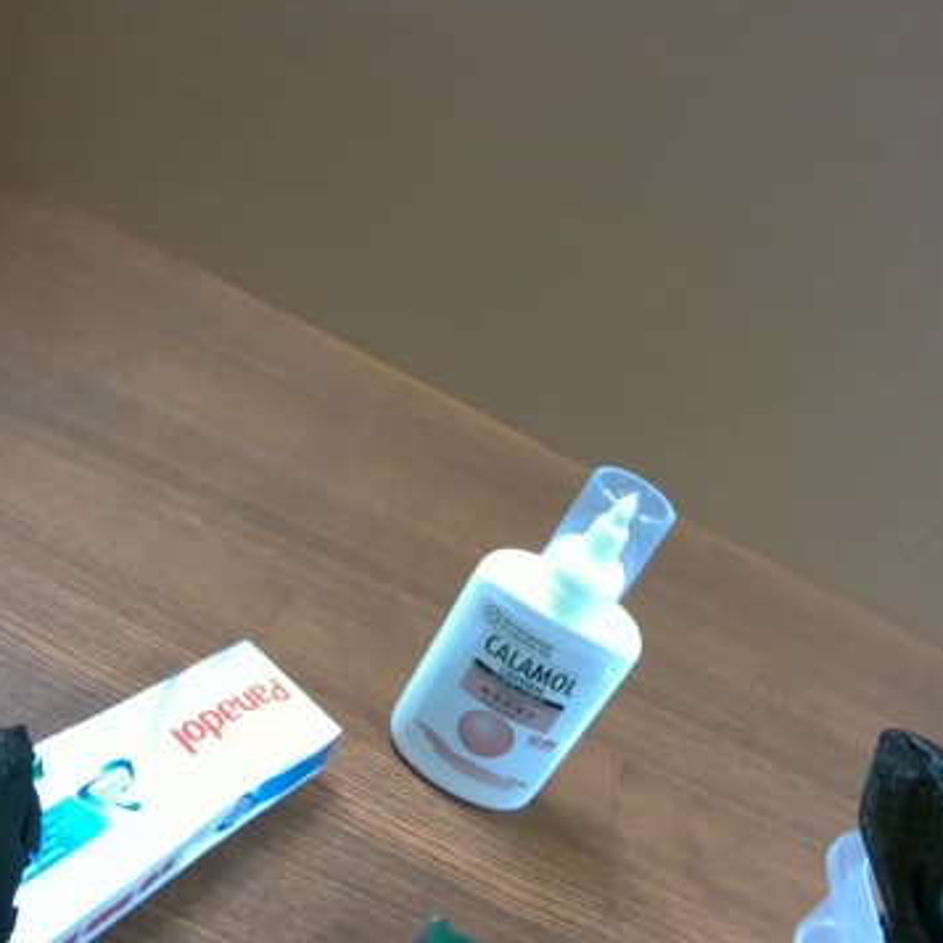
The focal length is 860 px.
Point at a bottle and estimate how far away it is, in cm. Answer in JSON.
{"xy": [526, 669], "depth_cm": 28.9}
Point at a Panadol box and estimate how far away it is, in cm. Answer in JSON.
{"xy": [178, 762], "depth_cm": 25.1}
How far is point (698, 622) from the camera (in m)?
0.514
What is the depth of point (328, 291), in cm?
62.0
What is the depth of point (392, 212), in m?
0.586
